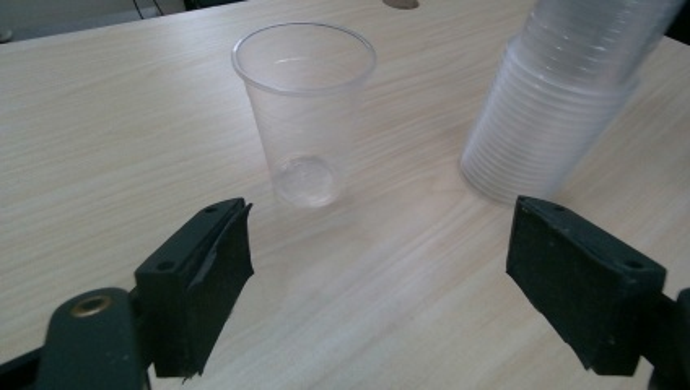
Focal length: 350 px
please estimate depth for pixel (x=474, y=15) 44.8 centimeters
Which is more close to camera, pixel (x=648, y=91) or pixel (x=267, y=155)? pixel (x=267, y=155)
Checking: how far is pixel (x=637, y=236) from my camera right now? 23.3 centimeters
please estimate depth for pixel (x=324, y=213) 22.7 centimeters
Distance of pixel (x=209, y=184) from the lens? 23.5 centimeters
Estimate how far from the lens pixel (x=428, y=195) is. 24.3 centimeters
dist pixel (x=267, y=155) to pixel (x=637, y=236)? 24.7 centimeters
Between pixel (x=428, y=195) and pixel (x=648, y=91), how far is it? 29.5 centimeters
